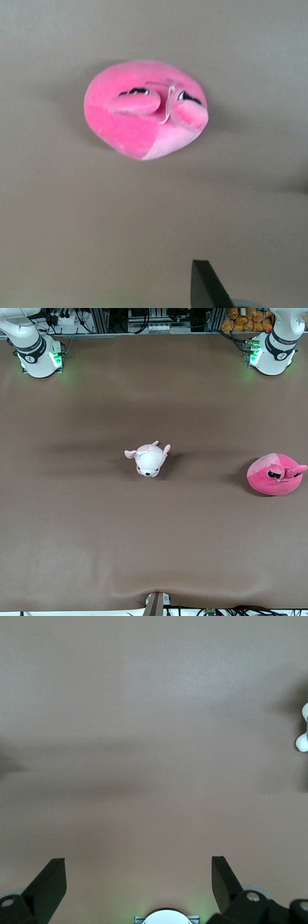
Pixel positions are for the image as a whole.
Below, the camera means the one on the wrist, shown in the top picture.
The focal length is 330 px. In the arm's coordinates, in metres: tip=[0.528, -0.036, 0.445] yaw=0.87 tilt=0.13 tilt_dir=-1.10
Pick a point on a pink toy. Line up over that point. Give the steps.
Pink toy: at (142, 108)
Going straight down, the gripper lands at: (119, 149)
Error right in the image ≈ 0.031 m
Error up in the image ≈ 0.067 m
Image right, in the arm's axes = (cos(yaw), sin(yaw)) = (cos(0.87), sin(0.87)) = (0.645, 0.764)
Image up, in the arm's axes = (-sin(yaw), cos(yaw)) = (-0.764, 0.645)
Move = error right × image right + error up × image up = 0.031 × (0.645, 0.764) + 0.067 × (-0.764, 0.645) = (-0.031, 0.067) m
New position = tip + move = (0.528, -0.036) + (-0.031, 0.067) = (0.497, 0.031) m
Length of the move = √((-0.031)² + 0.067²) = 0.074 m
Lined up to begin with (within 0.02 m)? 0.074 ≥ 0.02, so no
